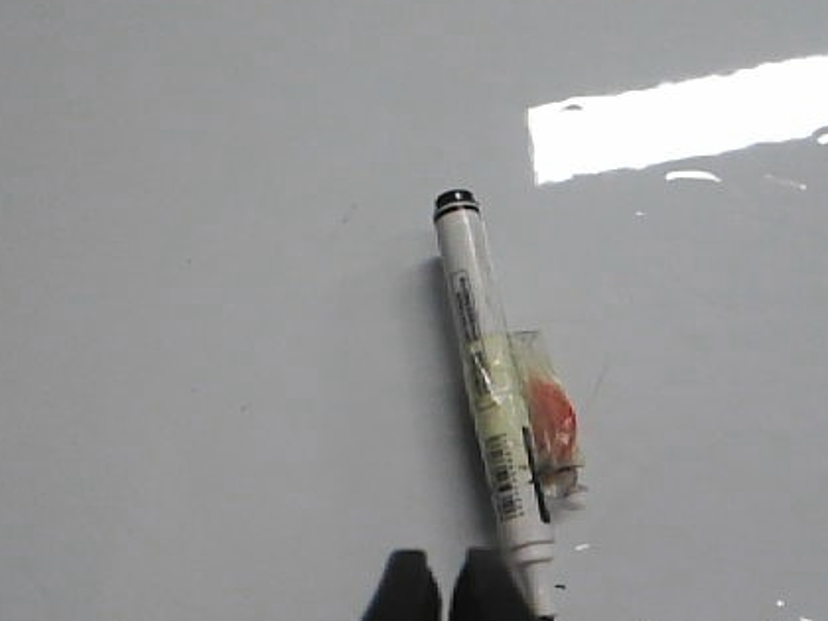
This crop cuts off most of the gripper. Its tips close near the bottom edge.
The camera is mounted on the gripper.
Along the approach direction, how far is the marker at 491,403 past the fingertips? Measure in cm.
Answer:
15.6 centimetres.
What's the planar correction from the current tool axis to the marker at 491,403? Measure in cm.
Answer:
Right: 1.6 centimetres, down: 4.2 centimetres.
